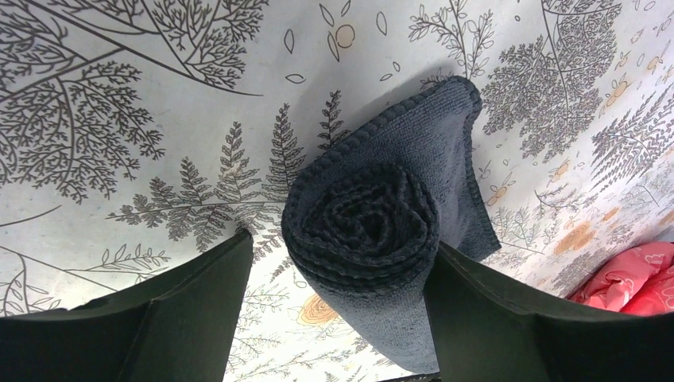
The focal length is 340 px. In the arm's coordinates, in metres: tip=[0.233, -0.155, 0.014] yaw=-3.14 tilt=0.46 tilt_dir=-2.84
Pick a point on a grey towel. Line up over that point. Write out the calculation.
Grey towel: at (385, 198)
Going straight down, the gripper lands at: (332, 239)
Offset right in the picture ~ 0.017 m
Offset up in the picture ~ 0.026 m
Picture right, in the arm's axes = (cos(yaw), sin(yaw)) = (cos(-3.14), sin(-3.14)) = (-1.000, -0.002)
Picture up, in the arm's axes = (-sin(yaw), cos(yaw)) = (0.002, -1.000)
Move = offset right * picture right + offset up * picture up = 0.017 * (-1.000, -0.002) + 0.026 * (0.002, -1.000) = (-0.017, -0.026) m
New position = tip + move = (0.233, -0.155) + (-0.017, -0.026) = (0.216, -0.181) m
Length of the move = sqrt((-0.017)**2 + (-0.026)**2) = 0.031 m
Lined up to begin with (within 0.02 m)? 0.031 >= 0.02, so no
